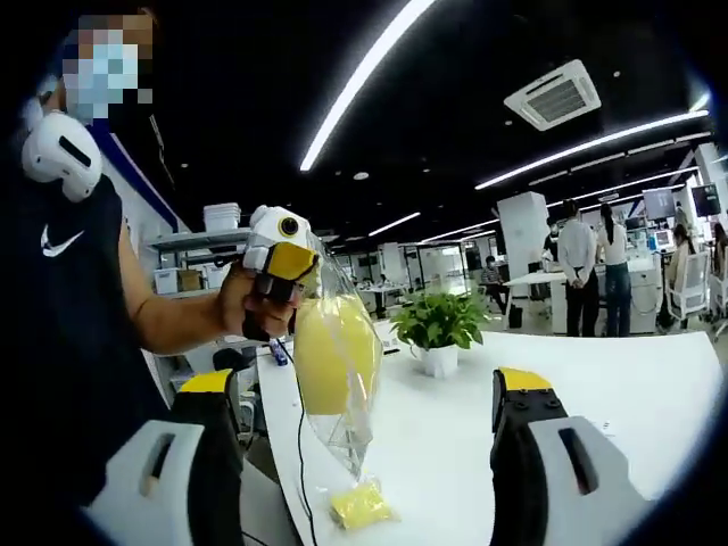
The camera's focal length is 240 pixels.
**Depth order question: does the surface at (x=372, y=352) come after the surface at (x=379, y=472) going away from the camera? (Y/N)**
N

**Estimate depth: the surface at (x=506, y=354).**
0.842 meters

**how far away is the surface at (x=468, y=344) from the camera in this shot**
0.765 meters

**how far away is the surface at (x=547, y=172) from the camera in this shot**
3.712 meters

**Tell me the distance from the viewpoint to the surface at (x=349, y=327).**
0.113 meters

